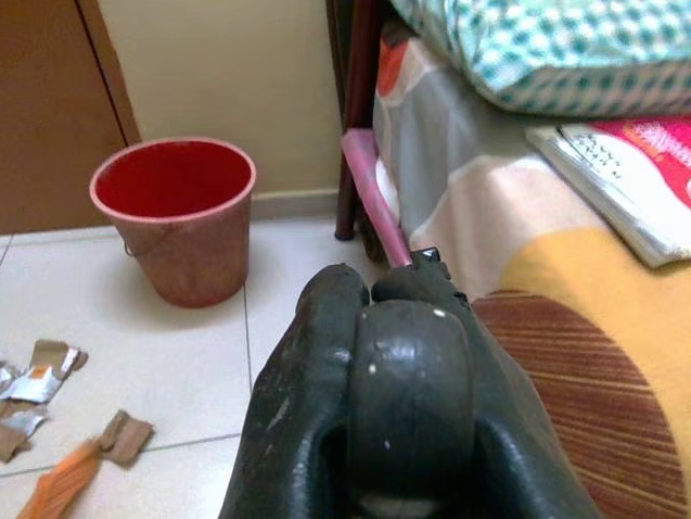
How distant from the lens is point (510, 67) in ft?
1.351

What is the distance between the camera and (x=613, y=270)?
14.14 inches

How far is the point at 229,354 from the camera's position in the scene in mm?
891

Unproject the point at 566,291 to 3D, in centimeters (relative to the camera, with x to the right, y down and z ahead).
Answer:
(17.8, 2.6, 35.8)

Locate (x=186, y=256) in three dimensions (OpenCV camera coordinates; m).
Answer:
(-0.297, -0.005, 0.833)

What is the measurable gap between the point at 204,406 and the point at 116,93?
63.2cm

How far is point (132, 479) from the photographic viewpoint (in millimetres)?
735

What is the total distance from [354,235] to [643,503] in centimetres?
86.9

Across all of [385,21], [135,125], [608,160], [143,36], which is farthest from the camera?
[135,125]

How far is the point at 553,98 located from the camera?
448mm

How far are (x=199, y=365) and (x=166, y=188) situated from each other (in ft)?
1.243

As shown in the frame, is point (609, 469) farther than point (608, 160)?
No

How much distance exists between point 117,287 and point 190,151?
0.339m

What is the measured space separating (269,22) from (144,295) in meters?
0.616

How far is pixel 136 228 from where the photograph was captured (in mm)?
776

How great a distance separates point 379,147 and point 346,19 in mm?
244

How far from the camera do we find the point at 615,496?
307 millimetres

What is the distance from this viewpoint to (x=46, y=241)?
105.3 centimetres

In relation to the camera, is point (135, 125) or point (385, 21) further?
point (135, 125)

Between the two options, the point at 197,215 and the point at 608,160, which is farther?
the point at 197,215

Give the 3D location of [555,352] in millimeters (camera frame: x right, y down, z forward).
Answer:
(169, 74, 358)

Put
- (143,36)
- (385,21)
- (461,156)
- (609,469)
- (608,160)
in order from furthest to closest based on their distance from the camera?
1. (143,36)
2. (385,21)
3. (461,156)
4. (608,160)
5. (609,469)

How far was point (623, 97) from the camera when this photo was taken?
466 mm
